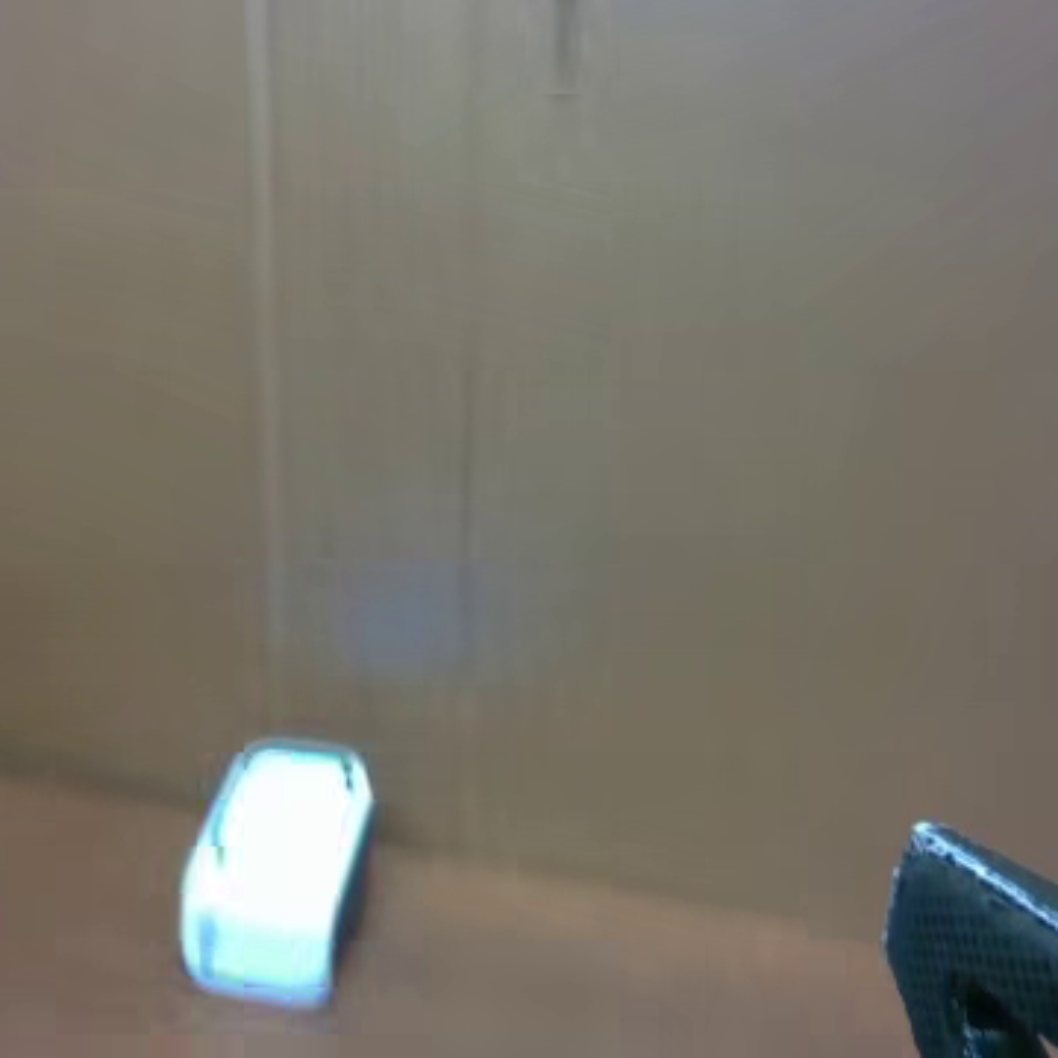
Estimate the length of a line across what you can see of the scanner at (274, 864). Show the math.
True span: about 15.8 cm
Edges: (250, 997), (297, 743)
Span in pixels = sqrt((297 - 250)^2 + (997 - 743)^2) = 258 px
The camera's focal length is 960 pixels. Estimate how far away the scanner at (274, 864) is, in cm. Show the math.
Depth = focal length * true span / span in pixels = 960 * 15.8 / 258 = 58.8 cm
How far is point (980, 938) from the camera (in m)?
0.080
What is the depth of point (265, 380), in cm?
63.9
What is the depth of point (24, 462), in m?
0.722
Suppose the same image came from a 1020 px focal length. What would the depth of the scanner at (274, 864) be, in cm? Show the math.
Depth = focal length * true span / span in pixels = 1020 * 15.8 / 258 = 62.5 cm
